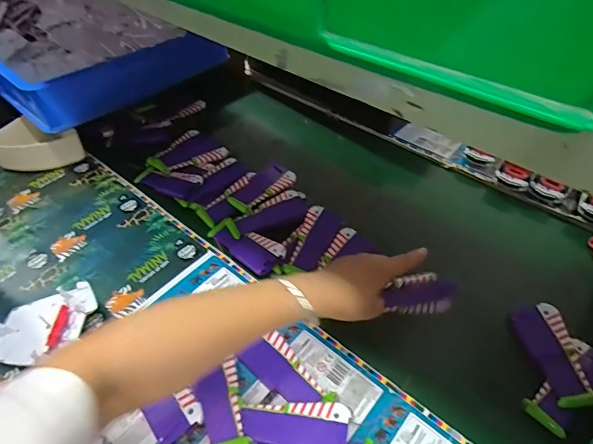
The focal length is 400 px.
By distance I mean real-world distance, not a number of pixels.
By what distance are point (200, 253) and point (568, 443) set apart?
45.8cm

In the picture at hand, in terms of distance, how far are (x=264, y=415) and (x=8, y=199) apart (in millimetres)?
518

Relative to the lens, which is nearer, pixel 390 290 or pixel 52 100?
pixel 390 290

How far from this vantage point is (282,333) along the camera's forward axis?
467 millimetres

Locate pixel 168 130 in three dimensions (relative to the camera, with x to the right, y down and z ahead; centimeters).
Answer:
(-24.6, -17.5, 75.8)

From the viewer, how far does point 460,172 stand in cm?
70.6

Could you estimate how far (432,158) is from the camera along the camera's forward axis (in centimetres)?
71.6

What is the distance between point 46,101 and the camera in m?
0.533

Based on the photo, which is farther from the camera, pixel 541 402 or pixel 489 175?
pixel 489 175

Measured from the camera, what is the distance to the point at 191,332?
31.9 cm

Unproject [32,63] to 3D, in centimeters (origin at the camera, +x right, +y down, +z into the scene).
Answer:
(-43.0, -25.9, 63.5)

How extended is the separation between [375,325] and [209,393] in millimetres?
209

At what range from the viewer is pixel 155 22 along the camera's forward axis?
0.613m

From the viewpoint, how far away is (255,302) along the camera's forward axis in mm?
345

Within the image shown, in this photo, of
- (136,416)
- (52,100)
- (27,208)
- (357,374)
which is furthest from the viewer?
(27,208)

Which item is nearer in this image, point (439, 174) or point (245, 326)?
point (245, 326)

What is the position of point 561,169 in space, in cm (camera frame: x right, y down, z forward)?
(13.2, -2.6, 20.6)

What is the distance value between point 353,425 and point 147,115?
2.074 ft

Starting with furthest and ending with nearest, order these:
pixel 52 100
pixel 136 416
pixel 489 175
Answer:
pixel 489 175 > pixel 52 100 > pixel 136 416

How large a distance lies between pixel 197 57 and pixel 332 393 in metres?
0.578

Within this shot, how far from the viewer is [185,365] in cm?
32.1

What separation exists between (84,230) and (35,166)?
0.177 metres

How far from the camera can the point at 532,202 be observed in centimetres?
64.5
